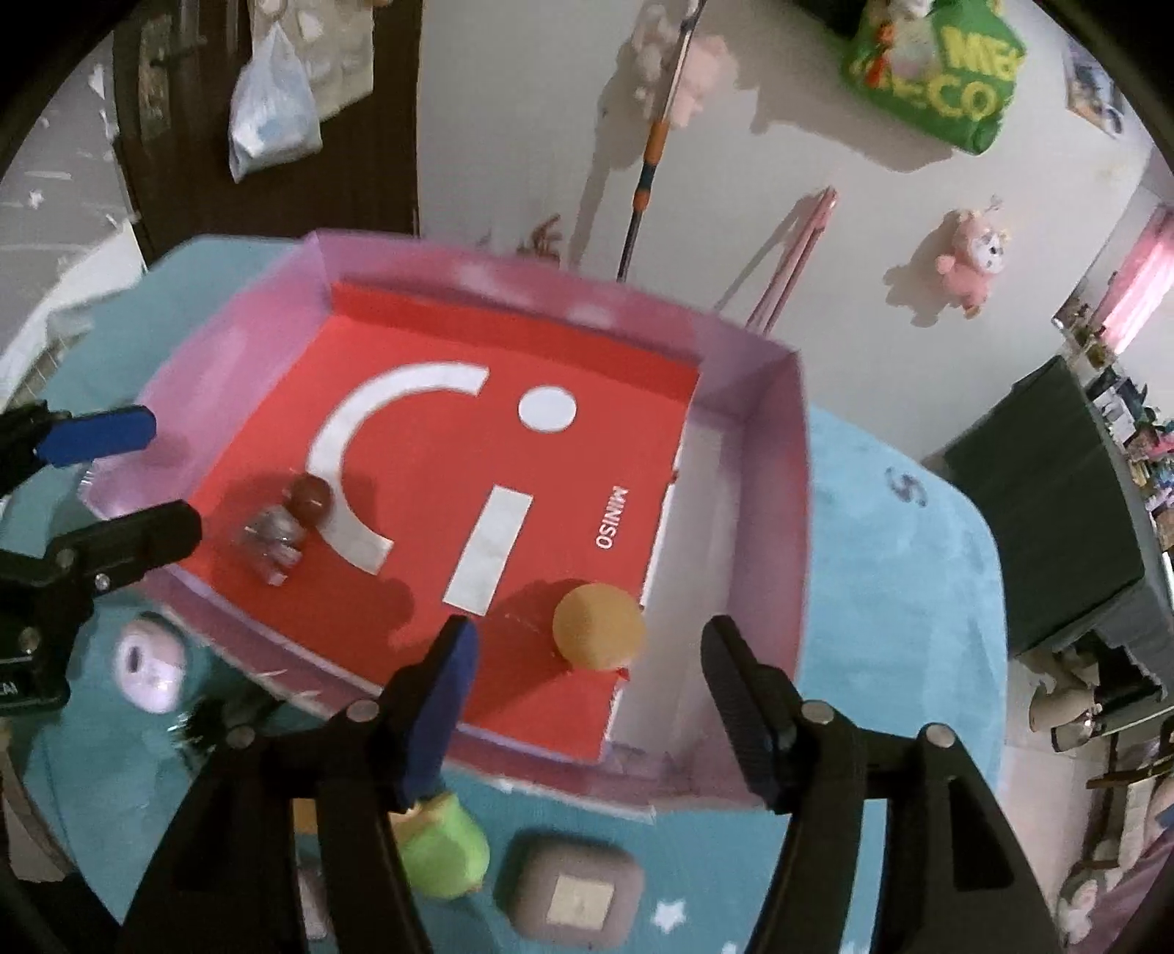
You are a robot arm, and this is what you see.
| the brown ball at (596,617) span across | 0.037 m. |
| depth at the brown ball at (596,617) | 0.180 m. |
